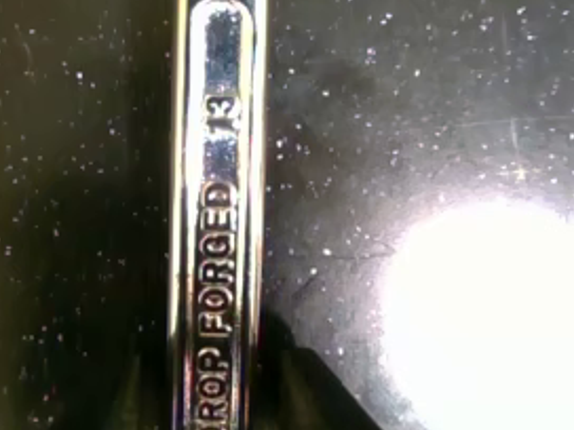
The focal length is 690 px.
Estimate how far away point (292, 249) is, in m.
0.10
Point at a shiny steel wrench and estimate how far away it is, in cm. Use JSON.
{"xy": [218, 190], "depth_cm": 8.7}
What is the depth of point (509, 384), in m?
0.10
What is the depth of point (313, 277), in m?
0.10
